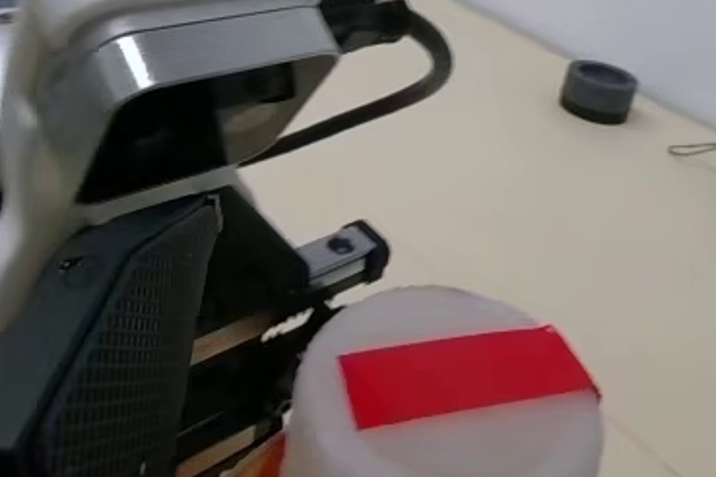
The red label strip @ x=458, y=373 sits 4.4 inches from the camera.
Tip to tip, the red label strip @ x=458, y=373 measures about 1.3 inches.
